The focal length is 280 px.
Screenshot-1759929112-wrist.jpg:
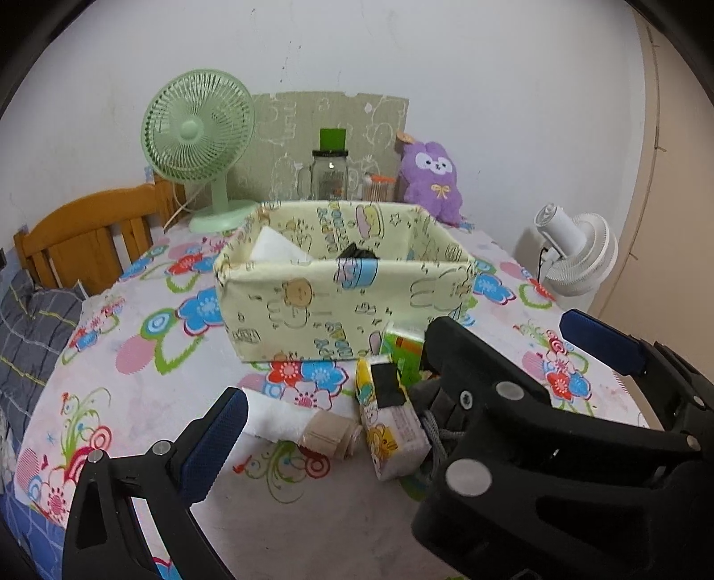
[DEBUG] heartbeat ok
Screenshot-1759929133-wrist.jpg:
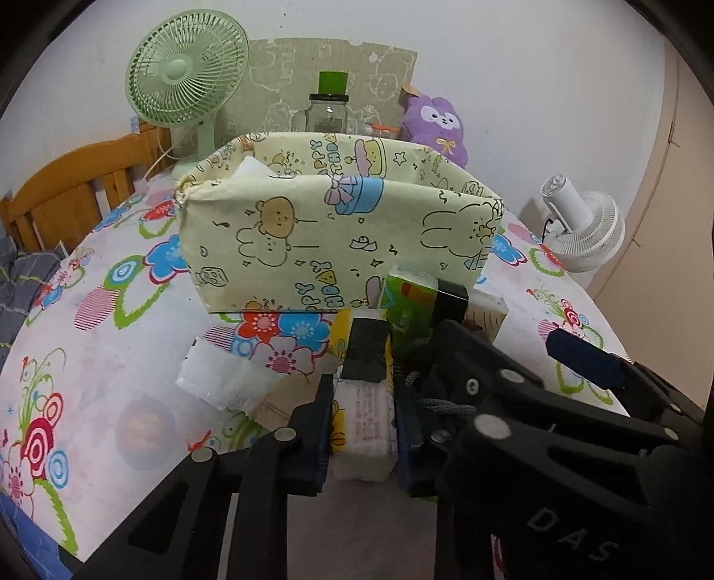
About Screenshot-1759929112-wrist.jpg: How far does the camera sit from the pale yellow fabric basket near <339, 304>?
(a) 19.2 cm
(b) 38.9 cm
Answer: (a)
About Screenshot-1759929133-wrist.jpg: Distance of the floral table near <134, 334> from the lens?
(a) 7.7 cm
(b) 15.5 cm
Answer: (b)
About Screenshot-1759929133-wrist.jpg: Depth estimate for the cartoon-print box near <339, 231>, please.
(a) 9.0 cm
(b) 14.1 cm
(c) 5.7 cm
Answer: (b)
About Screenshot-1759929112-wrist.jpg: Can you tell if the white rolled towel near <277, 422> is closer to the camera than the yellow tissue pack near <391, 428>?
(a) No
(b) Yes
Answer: (a)
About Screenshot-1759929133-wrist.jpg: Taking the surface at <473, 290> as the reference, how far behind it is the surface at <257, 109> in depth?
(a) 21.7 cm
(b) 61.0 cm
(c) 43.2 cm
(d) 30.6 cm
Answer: (d)
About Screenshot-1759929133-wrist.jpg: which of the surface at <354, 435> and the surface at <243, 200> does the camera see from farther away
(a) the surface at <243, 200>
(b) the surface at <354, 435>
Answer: (a)
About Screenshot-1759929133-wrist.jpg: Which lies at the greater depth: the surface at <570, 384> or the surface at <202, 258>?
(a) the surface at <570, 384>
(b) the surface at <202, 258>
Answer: (a)
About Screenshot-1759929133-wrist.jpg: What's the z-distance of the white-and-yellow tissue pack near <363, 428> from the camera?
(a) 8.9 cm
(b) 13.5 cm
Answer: (a)
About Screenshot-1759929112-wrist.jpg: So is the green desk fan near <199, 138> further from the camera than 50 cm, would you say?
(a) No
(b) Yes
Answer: (a)
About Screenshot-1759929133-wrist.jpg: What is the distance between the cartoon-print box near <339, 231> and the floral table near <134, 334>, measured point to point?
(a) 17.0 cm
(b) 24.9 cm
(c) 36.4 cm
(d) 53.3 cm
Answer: (a)
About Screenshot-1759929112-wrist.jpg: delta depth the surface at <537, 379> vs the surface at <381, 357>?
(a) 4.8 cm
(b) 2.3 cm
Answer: (a)
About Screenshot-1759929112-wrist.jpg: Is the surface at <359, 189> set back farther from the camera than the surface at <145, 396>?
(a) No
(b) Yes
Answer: (b)
